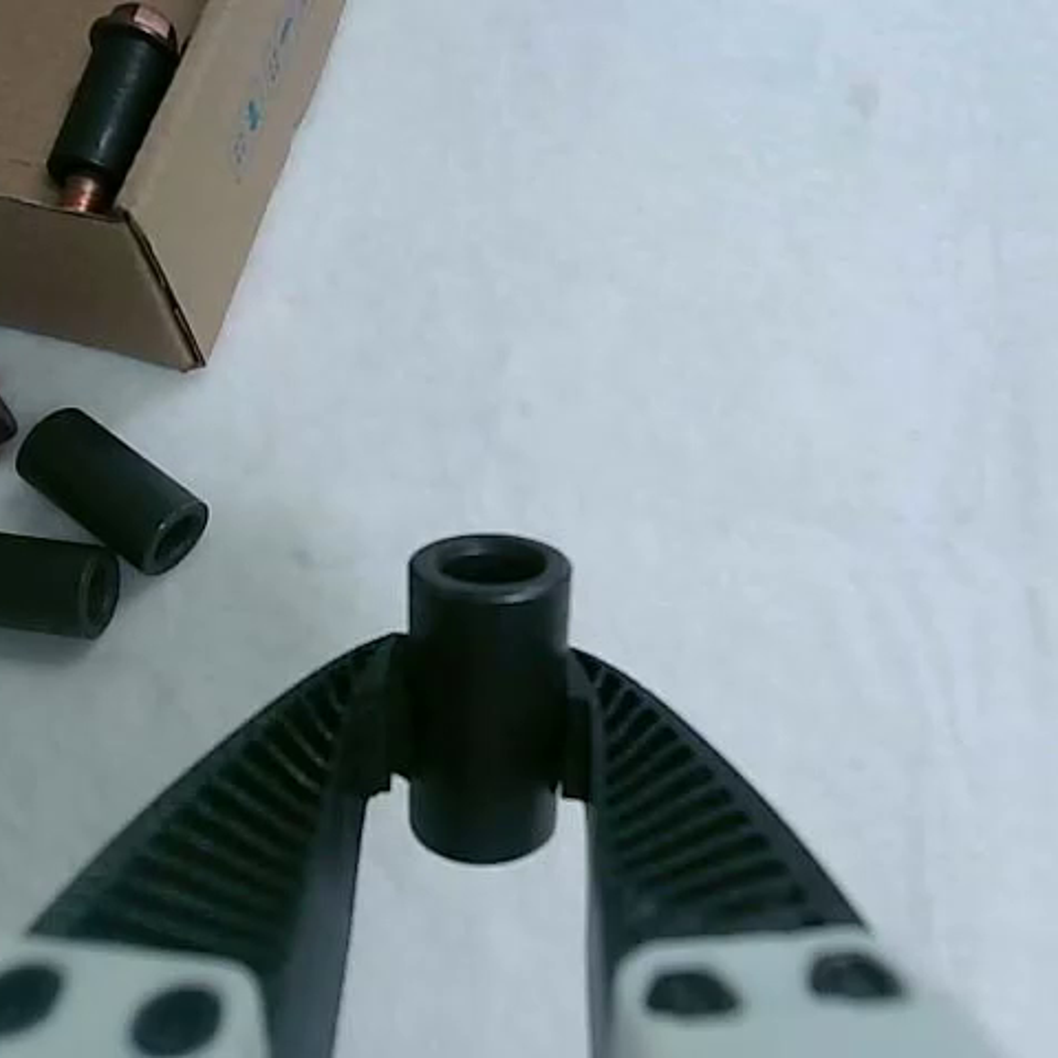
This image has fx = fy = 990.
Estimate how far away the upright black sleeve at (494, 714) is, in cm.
13.0
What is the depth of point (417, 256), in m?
0.233
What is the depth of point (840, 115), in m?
0.247
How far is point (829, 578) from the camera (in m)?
0.209
